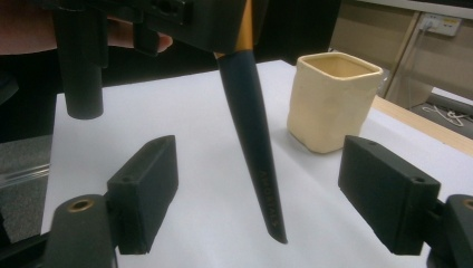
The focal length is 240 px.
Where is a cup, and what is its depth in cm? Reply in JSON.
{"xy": [334, 103], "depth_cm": 27.4}
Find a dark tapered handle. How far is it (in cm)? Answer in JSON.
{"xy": [253, 140], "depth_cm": 11.2}
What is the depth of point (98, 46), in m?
0.120
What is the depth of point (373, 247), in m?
0.221
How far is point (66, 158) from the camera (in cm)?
29.9
